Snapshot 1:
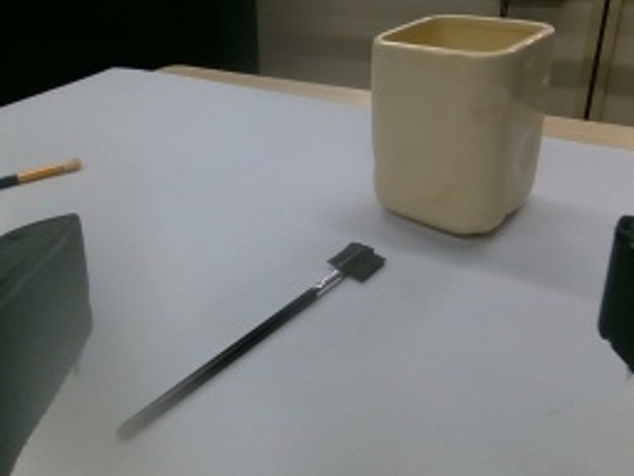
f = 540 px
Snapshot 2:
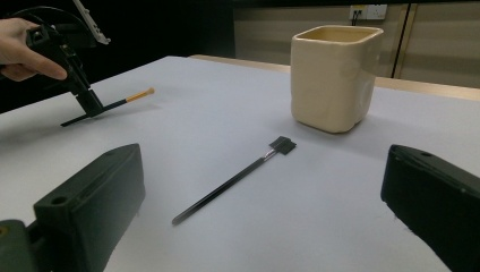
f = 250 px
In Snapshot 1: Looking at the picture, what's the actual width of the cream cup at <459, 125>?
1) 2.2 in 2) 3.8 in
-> 2
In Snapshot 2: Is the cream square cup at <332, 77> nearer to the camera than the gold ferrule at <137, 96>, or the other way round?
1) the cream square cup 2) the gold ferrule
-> 1
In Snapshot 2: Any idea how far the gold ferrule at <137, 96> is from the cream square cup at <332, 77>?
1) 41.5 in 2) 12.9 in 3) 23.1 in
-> 2
